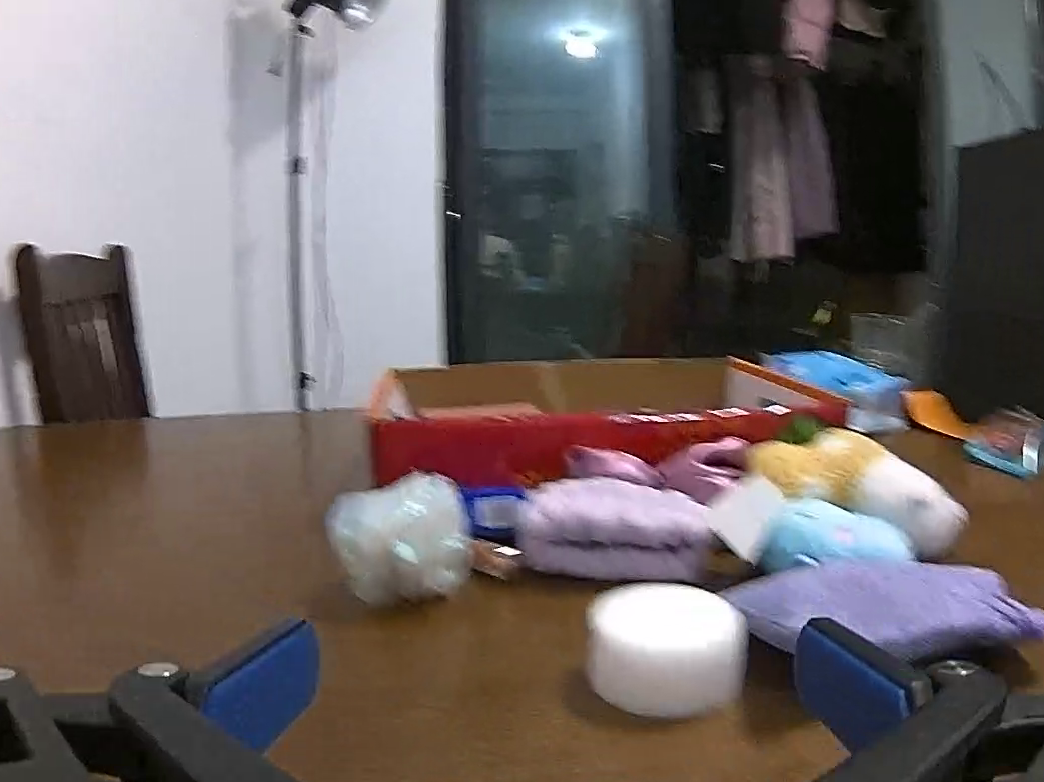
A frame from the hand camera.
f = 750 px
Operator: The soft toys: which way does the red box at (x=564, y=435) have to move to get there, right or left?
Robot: right
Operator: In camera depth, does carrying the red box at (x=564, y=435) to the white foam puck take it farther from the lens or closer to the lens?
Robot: closer
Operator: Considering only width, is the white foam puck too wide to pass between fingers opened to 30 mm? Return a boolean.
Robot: true
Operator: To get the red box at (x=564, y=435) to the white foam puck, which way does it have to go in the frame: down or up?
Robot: down
